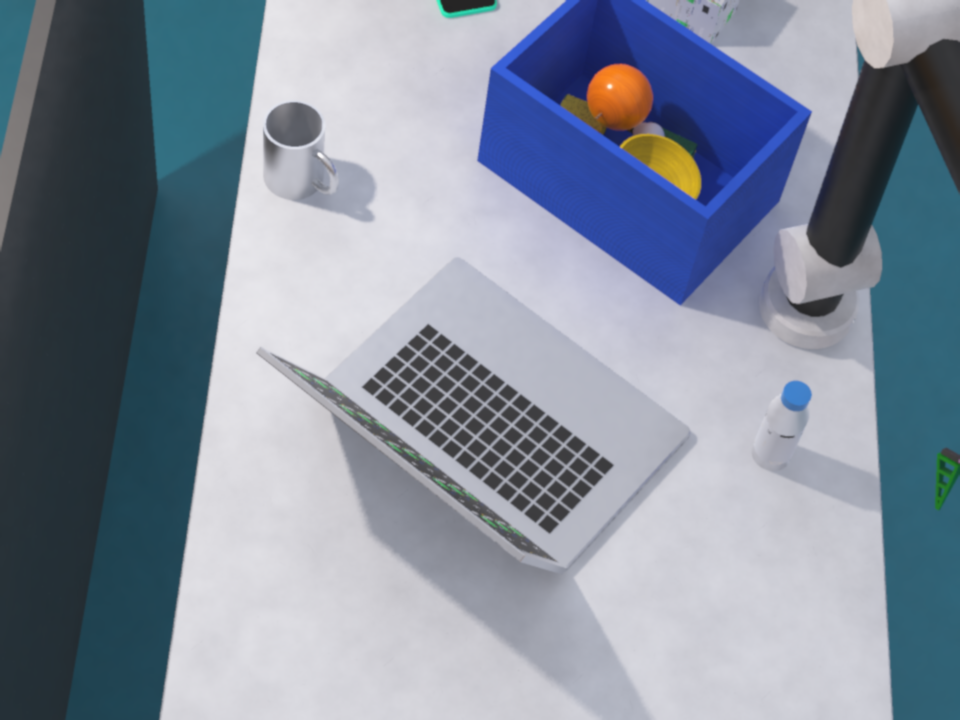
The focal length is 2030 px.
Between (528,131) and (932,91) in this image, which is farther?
(528,131)

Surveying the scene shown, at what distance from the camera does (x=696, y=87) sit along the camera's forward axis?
2.34 metres

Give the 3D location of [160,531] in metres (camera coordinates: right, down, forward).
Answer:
(-0.452, 0.243, 2.876)

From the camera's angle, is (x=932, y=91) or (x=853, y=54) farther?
(x=853, y=54)

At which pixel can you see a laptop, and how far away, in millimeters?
(499, 416), 2198 millimeters

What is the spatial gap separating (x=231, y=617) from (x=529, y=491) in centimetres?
34.1

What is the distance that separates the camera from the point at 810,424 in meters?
2.24

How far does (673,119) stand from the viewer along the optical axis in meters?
2.41

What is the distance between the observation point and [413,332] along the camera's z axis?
2.24m

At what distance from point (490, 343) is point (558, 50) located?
36.5 cm

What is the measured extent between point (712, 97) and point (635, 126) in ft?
0.31

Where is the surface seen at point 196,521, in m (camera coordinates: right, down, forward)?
(-0.295, 0.168, 2.113)

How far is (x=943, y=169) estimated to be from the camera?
334.6 centimetres

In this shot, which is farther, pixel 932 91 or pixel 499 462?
pixel 499 462

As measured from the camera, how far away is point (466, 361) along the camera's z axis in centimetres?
222.9

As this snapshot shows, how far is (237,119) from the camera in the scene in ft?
10.73

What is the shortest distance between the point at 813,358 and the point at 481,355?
0.38 meters

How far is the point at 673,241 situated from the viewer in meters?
2.23
